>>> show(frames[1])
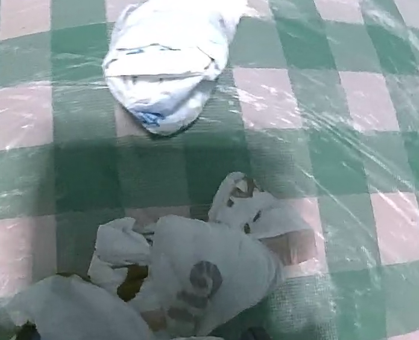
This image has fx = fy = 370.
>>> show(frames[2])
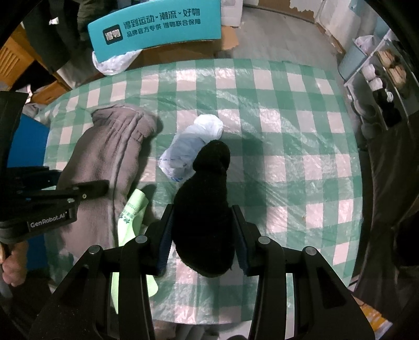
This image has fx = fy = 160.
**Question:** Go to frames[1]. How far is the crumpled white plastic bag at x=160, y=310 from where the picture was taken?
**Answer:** 110 mm

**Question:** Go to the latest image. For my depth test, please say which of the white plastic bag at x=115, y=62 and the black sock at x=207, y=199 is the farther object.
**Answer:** the white plastic bag

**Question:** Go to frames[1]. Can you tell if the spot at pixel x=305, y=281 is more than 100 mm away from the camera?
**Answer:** yes

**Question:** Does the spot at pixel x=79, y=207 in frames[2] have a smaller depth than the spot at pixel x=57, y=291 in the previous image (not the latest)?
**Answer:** no

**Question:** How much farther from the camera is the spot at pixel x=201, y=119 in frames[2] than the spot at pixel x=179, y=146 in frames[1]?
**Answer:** 26 mm

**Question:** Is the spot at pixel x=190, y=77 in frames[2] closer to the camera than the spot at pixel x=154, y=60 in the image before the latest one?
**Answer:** no

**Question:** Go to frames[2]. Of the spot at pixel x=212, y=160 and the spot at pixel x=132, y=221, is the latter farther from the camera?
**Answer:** yes

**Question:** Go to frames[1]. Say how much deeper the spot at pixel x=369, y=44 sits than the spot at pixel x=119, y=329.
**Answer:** 98 mm

